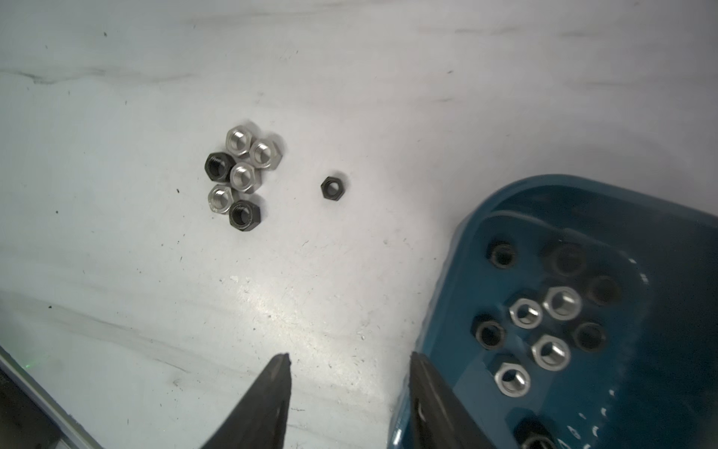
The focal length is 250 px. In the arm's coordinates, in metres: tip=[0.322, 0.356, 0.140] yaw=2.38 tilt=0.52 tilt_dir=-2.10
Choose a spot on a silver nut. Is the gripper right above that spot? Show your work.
Silver nut: at (549, 350)
Where the gripper would land: (373, 294)
Gap right in the image ≈ 0.134 m
Gap up in the image ≈ -0.032 m
Image right, in the arm's axes = (cos(yaw), sin(yaw)) = (cos(2.38), sin(2.38)) = (-0.724, 0.690)
Image up, in the arm's axes = (-sin(yaw), cos(yaw)) = (-0.690, -0.724)
Move = gap right * image right + gap up * image up = 0.134 * (-0.724, 0.690) + (-0.032) * (-0.690, -0.724) = (-0.075, 0.116) m
Goal = tip + move = (0.322, 0.356) + (-0.075, 0.116) = (0.247, 0.472) m
Distance to move = sqrt((-0.075)^2 + 0.116^2) = 0.138 m
Lined up (within 0.02 m)? 0.138 >= 0.02, so no
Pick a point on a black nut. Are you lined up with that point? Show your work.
Black nut: at (245, 217)
Where the gripper would land: (373, 294)
Gap right in the image ≈ -0.116 m
Gap up in the image ≈ 0.061 m
Image right, in the arm's axes = (cos(yaw), sin(yaw)) = (cos(2.38), sin(2.38)) = (-0.724, 0.690)
Image up, in the arm's axes = (-sin(yaw), cos(yaw)) = (-0.690, -0.724)
Move = gap right * image right + gap up * image up = -0.116 * (-0.724, 0.690) + 0.061 * (-0.690, -0.724) = (0.042, -0.124) m
Goal = tip + move = (0.322, 0.356) + (0.042, -0.124) = (0.364, 0.232) m
Distance to move = sqrt(0.042^2 + (-0.124)^2) = 0.131 m
Lined up (within 0.02 m)? 0.131 >= 0.02, so no
